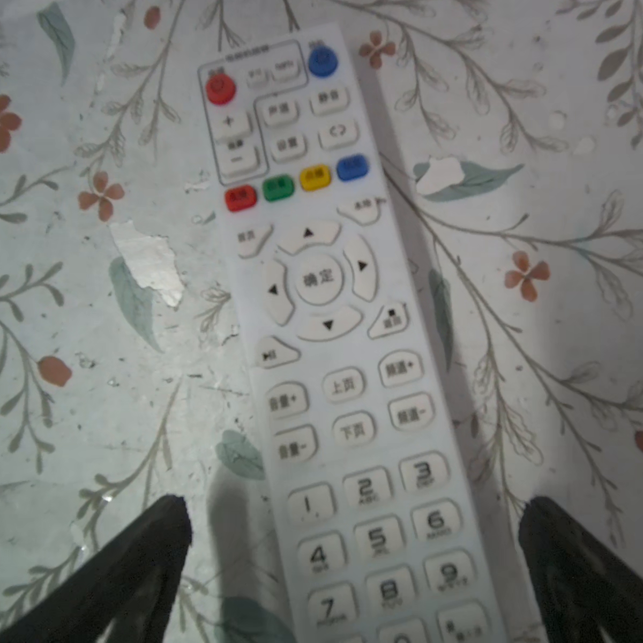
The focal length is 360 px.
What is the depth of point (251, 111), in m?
0.10
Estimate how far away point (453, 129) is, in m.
0.12
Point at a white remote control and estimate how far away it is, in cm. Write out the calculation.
Location: (376, 523)
Edges: (249, 373), (426, 330)
Size in the image = √((426 - 249)² + (373 - 330)²) = 182 px
Physical size ≈ 4.8 cm
Distance = focal length · physical size / size in the image = 360 · 4.8 / 182 = 9.5 cm
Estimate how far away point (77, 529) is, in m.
0.11
